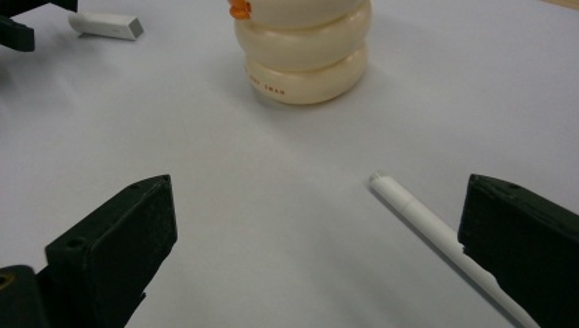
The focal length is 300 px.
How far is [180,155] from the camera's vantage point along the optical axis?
22.6 cm

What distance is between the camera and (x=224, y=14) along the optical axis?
13.69 inches

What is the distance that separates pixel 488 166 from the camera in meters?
0.190

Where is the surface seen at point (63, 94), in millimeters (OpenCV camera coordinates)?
(-224, -68, 292)

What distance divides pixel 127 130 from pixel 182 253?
0.130 meters

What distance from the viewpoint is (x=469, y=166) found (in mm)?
191

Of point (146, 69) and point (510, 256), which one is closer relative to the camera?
point (510, 256)

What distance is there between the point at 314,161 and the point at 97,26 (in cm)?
31.3

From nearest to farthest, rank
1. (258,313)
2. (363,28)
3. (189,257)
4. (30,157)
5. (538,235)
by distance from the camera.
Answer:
(538,235) → (258,313) → (189,257) → (363,28) → (30,157)

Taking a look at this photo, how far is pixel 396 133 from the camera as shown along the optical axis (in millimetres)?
214

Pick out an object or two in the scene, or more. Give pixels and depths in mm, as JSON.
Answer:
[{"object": "pen", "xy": [425, 220], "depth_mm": 166}]

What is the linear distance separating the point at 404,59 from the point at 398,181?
128mm

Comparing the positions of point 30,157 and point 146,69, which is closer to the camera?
point 30,157

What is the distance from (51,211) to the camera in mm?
209

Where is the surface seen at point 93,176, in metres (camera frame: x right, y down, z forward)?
(-0.148, 0.010, 0.224)

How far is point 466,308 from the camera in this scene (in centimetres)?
14.5

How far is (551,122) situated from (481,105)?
0.044 metres

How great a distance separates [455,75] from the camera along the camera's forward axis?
0.793ft
